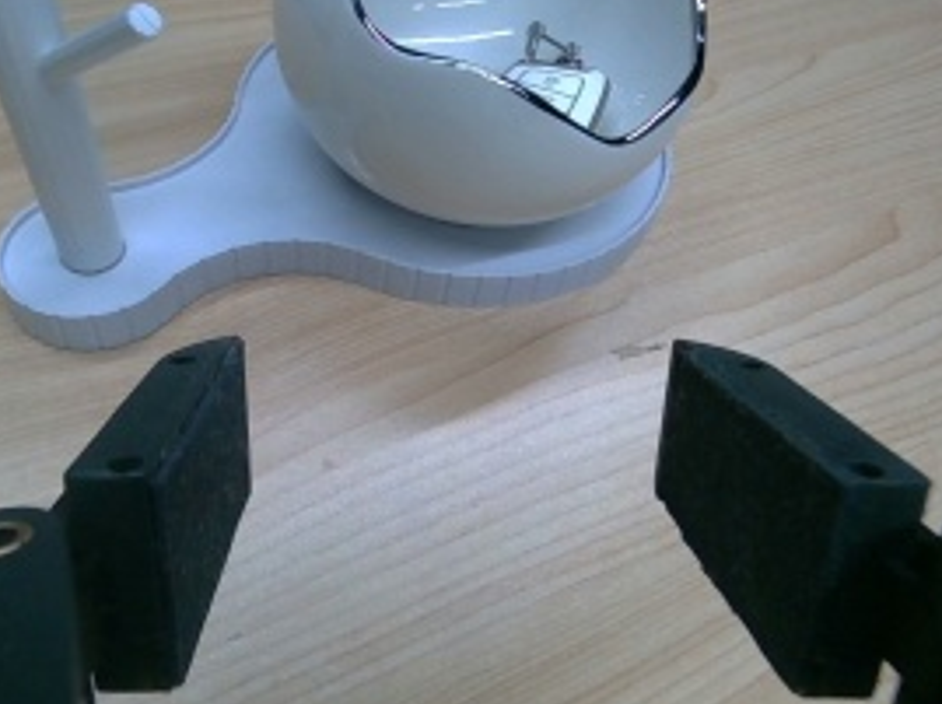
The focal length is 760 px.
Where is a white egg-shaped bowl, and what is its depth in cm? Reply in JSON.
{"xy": [467, 106], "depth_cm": 19.0}
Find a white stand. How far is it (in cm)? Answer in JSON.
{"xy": [110, 253], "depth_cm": 23.4}
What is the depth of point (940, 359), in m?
0.26
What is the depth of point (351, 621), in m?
0.19
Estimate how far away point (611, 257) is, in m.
0.26
